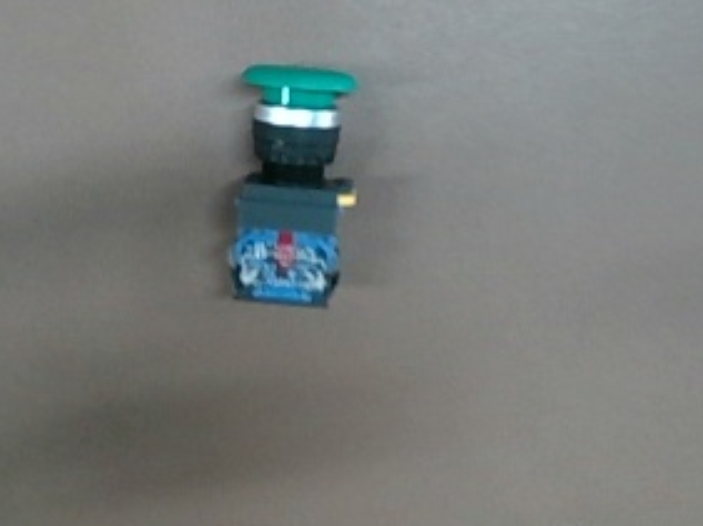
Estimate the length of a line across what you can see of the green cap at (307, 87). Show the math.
Physical span ≈ 3.2 cm
Opposite edges: (255, 87), (355, 87)
Span in pixels = 355 - 255 = 100 px
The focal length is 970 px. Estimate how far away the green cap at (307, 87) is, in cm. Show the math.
Distance from the camera = focal length × physical span / span in pixels = 970 × 3.2 / 100 = 31.0 cm
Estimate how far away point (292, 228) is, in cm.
31.5
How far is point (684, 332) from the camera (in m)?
0.342
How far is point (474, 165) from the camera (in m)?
0.337
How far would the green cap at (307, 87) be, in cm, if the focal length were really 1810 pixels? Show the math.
Distance from the camera = focal length × physical span / span in pixels = 1810 × 3.2 / 100 = 57.9 cm
